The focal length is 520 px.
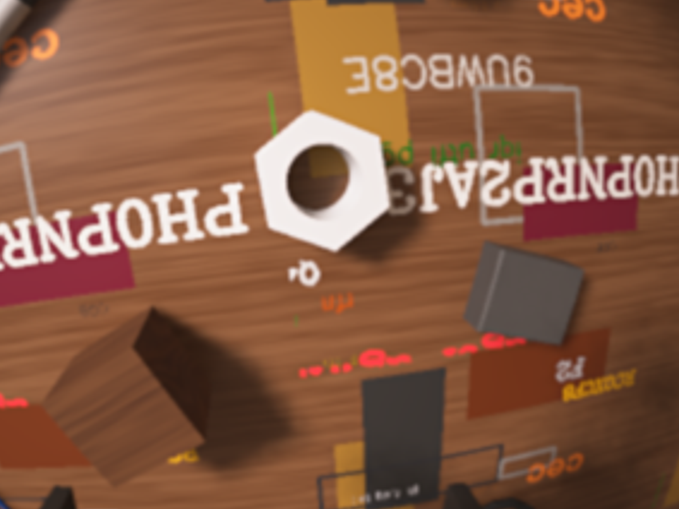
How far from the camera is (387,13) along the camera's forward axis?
0.564 feet

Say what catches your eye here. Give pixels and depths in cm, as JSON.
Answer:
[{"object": "marker", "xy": [5, 20], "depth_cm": 13.8}, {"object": "block", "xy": [133, 399], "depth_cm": 14.7}, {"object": "nut", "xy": [361, 183], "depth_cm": 16.7}]

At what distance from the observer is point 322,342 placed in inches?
7.72

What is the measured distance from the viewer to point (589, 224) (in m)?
0.205

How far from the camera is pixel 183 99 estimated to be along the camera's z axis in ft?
0.547

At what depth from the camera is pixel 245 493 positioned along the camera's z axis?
207 mm

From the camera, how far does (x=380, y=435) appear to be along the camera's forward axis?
0.211 meters

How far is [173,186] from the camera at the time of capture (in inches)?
6.81

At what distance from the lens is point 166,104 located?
0.545 ft
